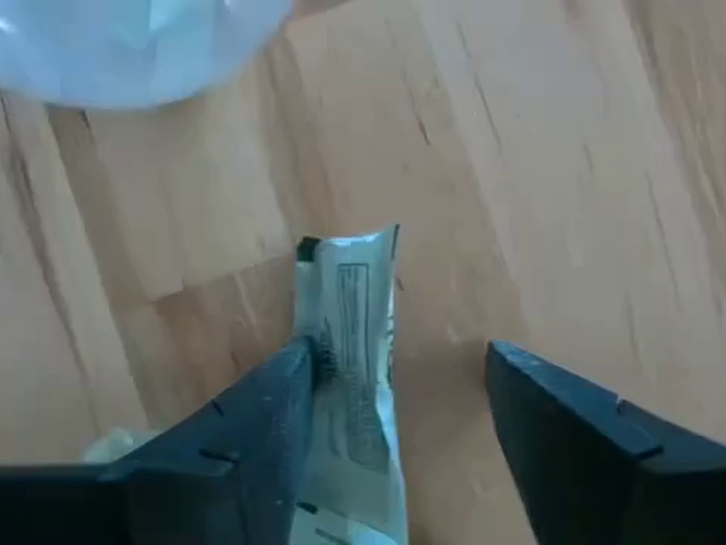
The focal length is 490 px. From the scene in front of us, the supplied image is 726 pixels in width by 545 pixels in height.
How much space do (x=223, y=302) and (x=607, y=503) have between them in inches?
3.09

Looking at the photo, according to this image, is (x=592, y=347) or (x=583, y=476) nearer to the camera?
(x=583, y=476)

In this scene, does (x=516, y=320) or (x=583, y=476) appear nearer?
(x=583, y=476)

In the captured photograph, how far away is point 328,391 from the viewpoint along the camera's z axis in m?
0.098

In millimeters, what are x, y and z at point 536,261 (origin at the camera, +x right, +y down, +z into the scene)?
(37, -2, 106)

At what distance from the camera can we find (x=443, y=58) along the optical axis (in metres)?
0.106

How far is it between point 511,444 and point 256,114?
0.278ft

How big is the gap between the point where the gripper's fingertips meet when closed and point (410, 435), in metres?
0.016

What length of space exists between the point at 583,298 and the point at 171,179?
92 mm

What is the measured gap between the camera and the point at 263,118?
4.15 inches

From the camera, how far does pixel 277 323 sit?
0.106 m

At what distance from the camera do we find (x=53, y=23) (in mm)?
104

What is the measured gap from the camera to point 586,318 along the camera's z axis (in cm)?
10.6

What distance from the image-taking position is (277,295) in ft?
0.346

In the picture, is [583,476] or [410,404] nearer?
[583,476]

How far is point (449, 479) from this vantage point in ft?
0.348

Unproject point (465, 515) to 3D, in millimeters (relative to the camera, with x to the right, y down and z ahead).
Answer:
(22, 53, 106)

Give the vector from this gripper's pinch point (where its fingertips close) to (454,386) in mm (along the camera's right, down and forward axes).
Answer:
(10, 5, -3)

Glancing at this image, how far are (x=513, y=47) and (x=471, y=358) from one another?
6.7 centimetres

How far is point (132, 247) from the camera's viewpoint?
0.345 feet

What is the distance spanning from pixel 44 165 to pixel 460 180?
0.090m

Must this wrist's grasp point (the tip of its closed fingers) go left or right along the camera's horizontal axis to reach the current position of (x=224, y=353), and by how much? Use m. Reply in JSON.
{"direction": "left", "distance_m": 0.039}

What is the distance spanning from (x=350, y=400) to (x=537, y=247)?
5.1 cm

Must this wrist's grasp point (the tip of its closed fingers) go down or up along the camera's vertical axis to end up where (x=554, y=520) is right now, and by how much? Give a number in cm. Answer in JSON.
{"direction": "down", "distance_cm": 2.0}

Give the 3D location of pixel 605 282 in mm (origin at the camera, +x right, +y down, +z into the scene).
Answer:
(52, 2, 106)
